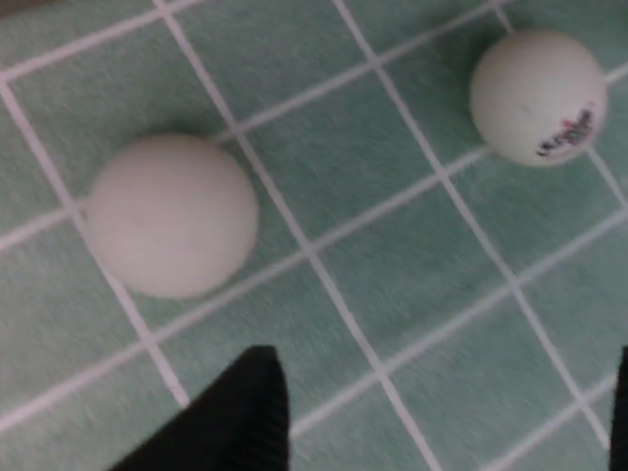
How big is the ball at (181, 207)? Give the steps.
Real span: about 4.1 cm
Edges: (114, 275), (231, 157)
Span in the image = sqrt((231 - 114)^2 + (275 - 157)^2) = 166 px
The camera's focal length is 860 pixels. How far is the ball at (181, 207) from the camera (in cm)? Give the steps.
Distance = focal length * real span / span in the image = 860 * 4.1 / 166 = 21.2 cm
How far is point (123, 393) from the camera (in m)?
0.221
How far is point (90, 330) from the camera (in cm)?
22.3
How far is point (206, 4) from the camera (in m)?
0.254
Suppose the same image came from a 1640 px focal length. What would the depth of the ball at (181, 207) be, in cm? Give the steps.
Distance = focal length * real span / span in the image = 1640 * 4.1 / 166 = 40.5 cm
